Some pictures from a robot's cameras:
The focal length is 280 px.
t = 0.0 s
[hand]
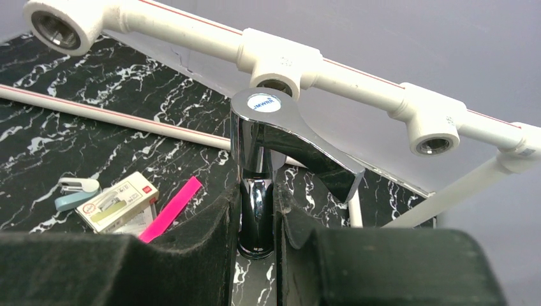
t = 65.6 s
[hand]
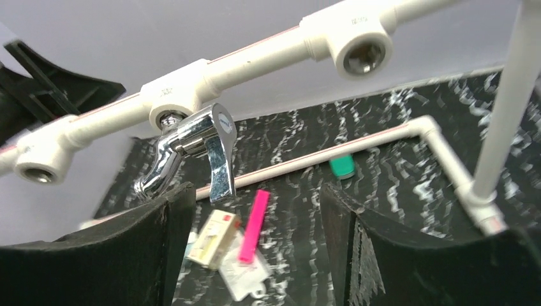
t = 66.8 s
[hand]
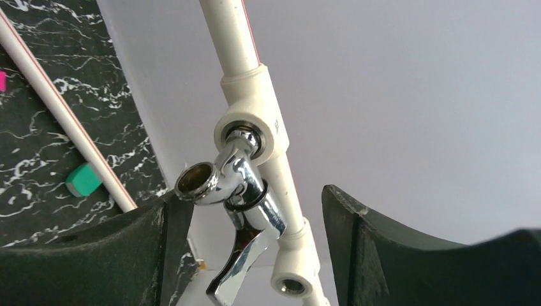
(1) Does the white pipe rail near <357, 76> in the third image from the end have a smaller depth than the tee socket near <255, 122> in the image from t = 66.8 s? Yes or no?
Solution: No.
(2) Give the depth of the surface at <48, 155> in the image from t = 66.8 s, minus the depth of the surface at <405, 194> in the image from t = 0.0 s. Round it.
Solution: -12 inches.
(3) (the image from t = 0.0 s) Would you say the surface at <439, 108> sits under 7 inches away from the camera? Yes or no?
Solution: No.
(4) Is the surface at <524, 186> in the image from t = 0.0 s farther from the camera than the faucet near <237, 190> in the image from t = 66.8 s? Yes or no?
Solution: Yes.
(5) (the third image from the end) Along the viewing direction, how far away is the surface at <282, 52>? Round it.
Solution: 8 inches.
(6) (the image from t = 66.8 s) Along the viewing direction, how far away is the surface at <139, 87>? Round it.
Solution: 25 inches.
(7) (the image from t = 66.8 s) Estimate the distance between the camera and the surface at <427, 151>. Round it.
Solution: 24 inches.
